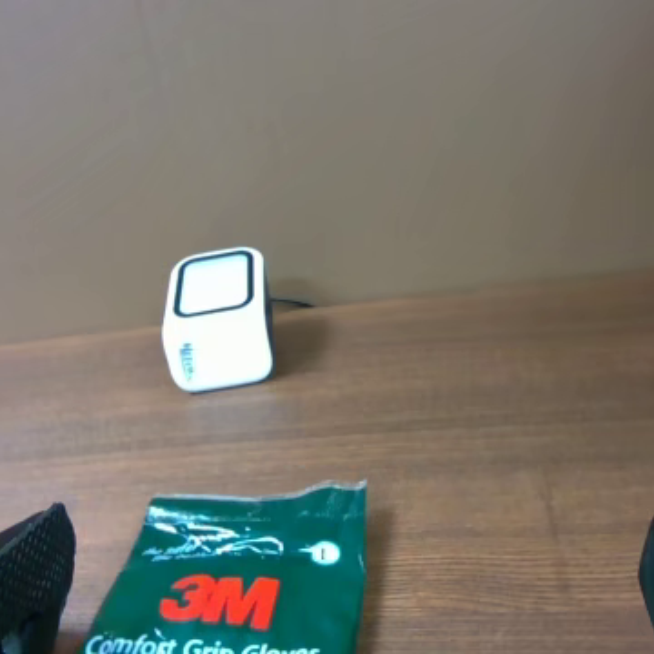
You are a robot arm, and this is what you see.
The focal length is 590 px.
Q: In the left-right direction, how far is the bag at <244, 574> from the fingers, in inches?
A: Left 2.4 in.
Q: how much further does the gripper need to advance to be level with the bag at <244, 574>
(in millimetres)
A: About 152 mm.
